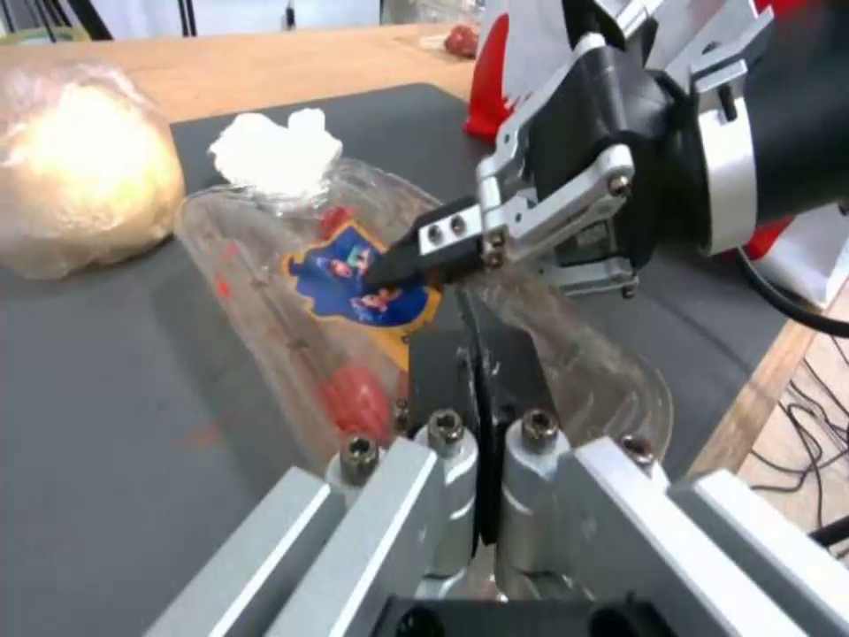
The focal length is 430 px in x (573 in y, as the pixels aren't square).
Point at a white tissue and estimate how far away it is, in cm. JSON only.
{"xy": [263, 156], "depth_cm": 26.0}
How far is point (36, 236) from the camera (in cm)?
18.9
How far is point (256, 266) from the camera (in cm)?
21.2
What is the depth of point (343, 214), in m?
0.23
